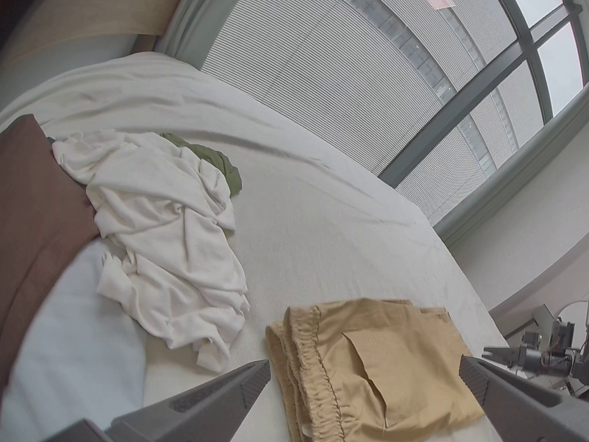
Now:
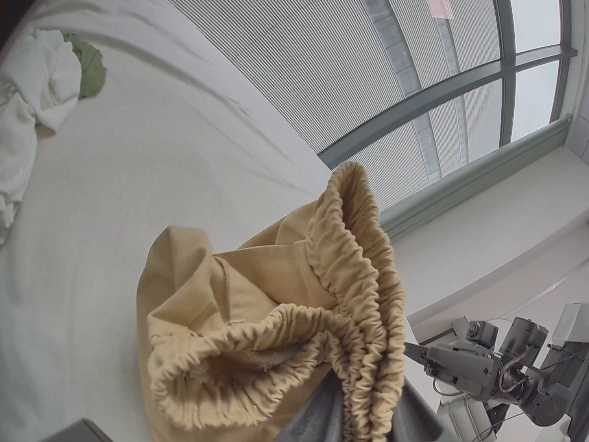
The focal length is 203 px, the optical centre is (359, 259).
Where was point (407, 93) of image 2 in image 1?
[444, 99]
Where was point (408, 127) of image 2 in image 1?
[455, 132]
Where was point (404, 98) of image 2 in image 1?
[443, 104]
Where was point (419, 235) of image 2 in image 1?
[487, 230]
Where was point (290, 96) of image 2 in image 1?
[344, 133]
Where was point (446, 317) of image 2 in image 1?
[527, 307]
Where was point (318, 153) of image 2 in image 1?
[380, 175]
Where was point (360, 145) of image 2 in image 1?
[416, 160]
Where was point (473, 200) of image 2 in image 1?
[532, 183]
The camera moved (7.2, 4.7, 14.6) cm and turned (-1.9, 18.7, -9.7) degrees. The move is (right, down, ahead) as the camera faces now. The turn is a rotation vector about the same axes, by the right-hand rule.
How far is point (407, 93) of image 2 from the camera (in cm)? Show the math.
Match in image 1: (444, 99)
Lens distortion: too large to triangulate
Depth ≈ 110.3 cm
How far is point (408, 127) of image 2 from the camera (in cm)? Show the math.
Match in image 1: (455, 132)
Lens distortion: too large to triangulate
Depth ≈ 122.0 cm
